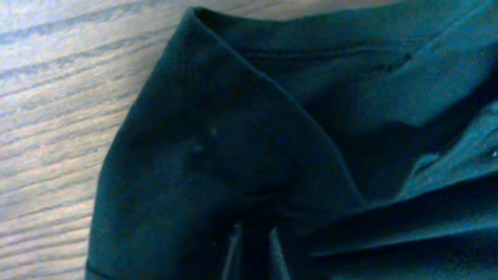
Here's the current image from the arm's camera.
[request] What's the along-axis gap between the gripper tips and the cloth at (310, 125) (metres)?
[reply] 0.022 m
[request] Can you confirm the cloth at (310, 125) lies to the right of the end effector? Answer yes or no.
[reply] yes
